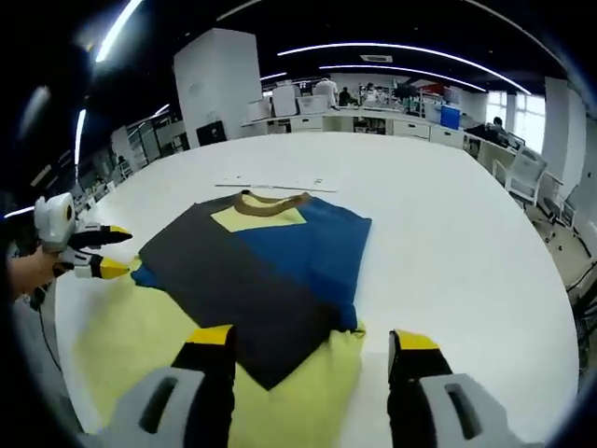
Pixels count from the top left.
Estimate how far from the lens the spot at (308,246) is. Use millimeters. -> 214 millimeters
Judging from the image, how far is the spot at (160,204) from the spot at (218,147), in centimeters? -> 63.0 centimeters
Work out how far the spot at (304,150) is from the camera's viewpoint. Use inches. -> 22.2 inches
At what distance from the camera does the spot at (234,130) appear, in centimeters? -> 237.4 centimeters
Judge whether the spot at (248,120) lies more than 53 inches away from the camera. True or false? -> true
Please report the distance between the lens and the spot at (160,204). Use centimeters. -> 40.0 centimeters
